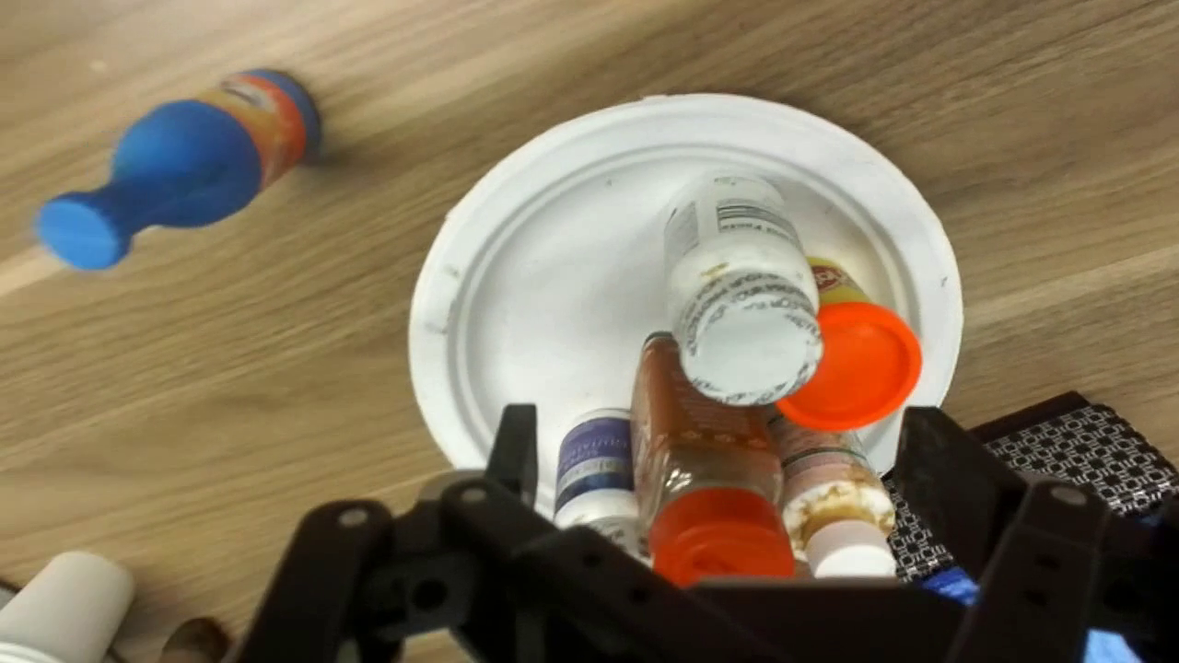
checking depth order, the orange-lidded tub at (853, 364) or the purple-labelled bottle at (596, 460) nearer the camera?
The orange-lidded tub
